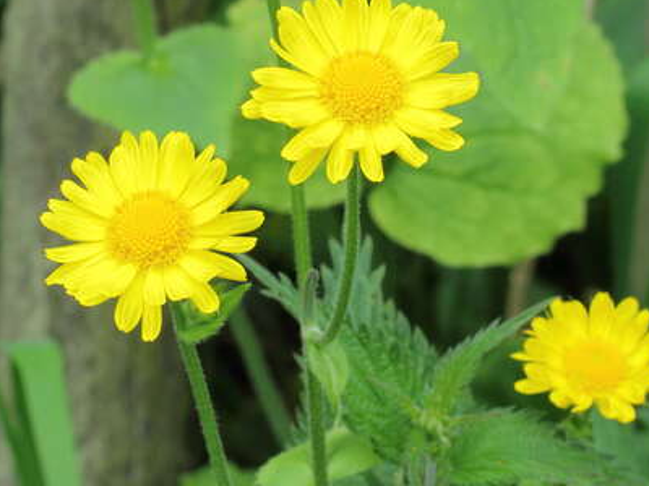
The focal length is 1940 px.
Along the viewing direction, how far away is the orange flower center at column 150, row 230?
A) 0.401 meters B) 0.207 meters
A
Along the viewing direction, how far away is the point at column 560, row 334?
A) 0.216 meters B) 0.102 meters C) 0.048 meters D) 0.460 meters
D
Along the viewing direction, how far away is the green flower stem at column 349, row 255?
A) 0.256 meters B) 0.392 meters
B
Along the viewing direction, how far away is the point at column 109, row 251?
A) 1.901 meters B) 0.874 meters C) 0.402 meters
C
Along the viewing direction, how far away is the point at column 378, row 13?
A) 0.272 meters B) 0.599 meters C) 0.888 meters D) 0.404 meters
D
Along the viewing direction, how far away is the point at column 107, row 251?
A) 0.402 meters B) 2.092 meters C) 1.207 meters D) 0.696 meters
A
